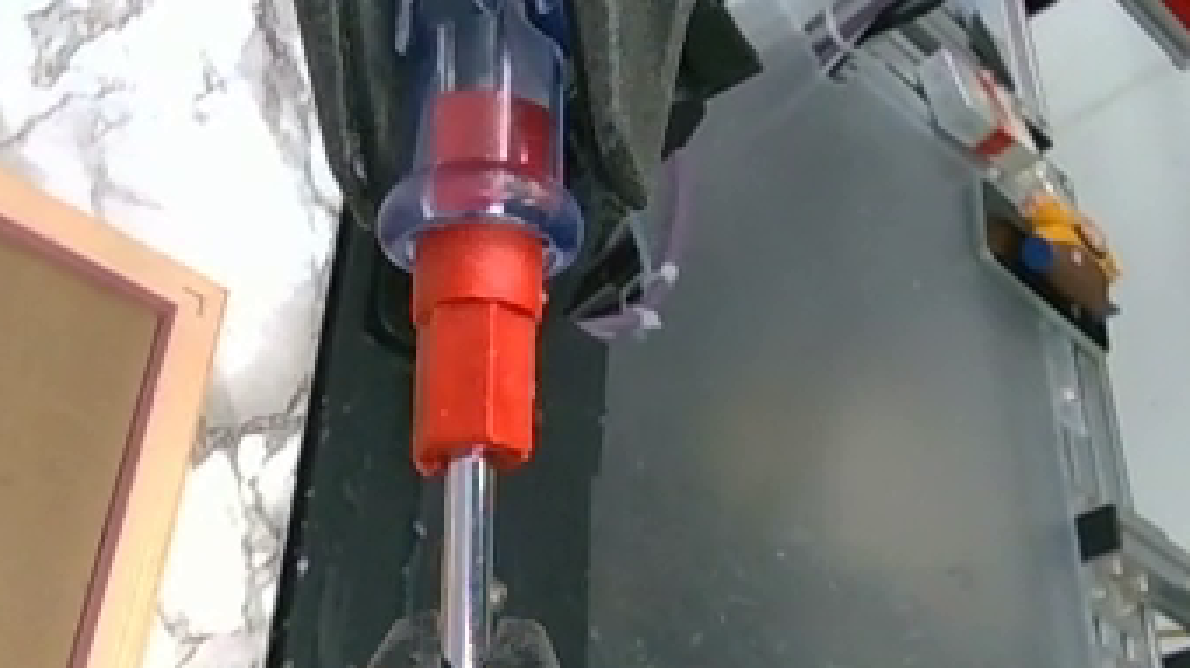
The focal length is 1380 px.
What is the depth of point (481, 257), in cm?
13.4
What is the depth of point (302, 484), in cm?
45.4
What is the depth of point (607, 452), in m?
0.559
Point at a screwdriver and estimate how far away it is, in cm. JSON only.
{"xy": [477, 218], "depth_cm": 13.4}
